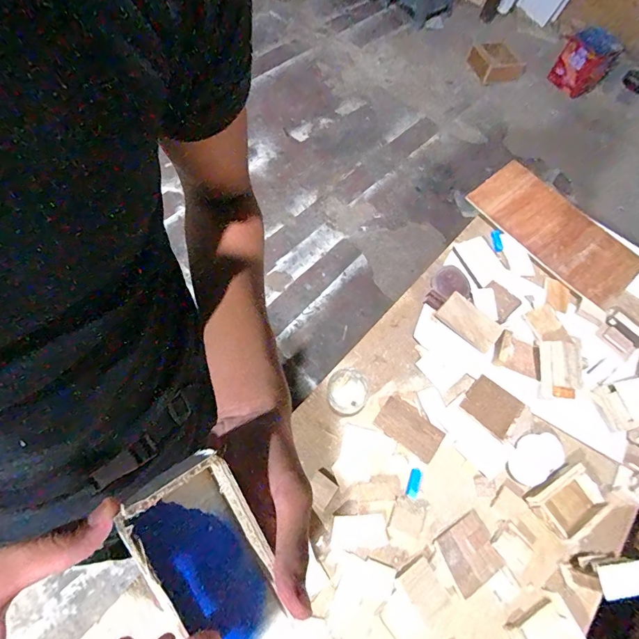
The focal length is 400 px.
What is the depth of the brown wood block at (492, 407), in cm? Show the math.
Edge pixels: (468, 390), (514, 423)
Physical span ≈ 9.9 cm
Span in the image = √((514 - 468)² + (423 - 390)²) = 57 px
Distance from the camera = focal length · physical span / span in the image = 400 · 9.9 / 57 = 69.5 cm
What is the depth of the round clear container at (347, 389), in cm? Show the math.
Edge pixels: (347, 368), (347, 417)
Physical span ≈ 8.0 cm
Span in the image = 417 - 368 = 49 px
Distance from the camera = focal length · physical span / span in the image = 400 · 8.0 / 49 = 65.3 cm
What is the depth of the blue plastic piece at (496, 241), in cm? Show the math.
Edge pixels: (495, 229), (498, 252)
Physical span ≈ 5.0 cm
Span in the image = √((498 - 495)² + (252 - 229)²) = 23 px
Distance from the camera = focal length · physical span / span in the image = 400 · 5.0 / 23 = 87.0 cm
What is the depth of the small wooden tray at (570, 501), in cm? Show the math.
Edge pixels: (532, 510), (585, 467)
Physical span ≈ 10.7 cm
Span in the image = √((585 - 532)² + (510 - 467)²) = 68 px
Distance from the camera = focal length · physical span / span in the image = 400 · 10.7 / 68 = 62.9 cm
